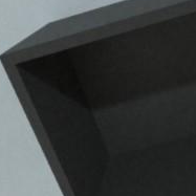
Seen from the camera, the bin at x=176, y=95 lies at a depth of 203 millimetres.
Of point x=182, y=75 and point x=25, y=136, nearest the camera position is point x=182, y=75.
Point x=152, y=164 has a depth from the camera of 196 millimetres.
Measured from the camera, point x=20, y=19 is 207 millimetres away.
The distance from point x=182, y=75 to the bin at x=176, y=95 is 11 millimetres.
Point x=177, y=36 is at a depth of 192 millimetres.
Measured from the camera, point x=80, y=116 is 197 millimetres away.
